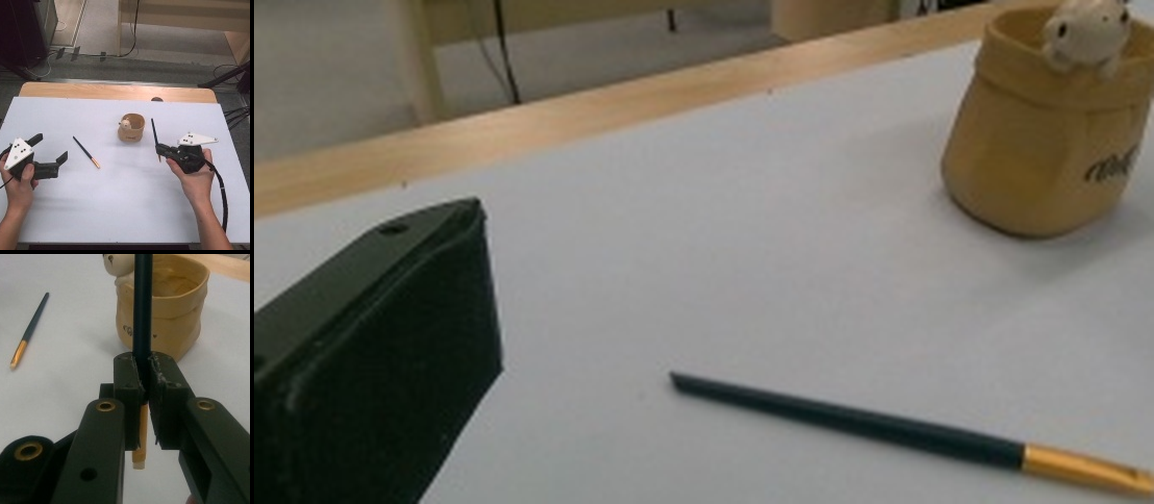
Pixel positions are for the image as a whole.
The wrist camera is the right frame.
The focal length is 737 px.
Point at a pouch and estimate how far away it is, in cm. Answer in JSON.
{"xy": [1051, 126], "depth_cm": 28.3}
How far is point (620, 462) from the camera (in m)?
0.211
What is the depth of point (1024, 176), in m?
0.295
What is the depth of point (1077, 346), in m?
0.257
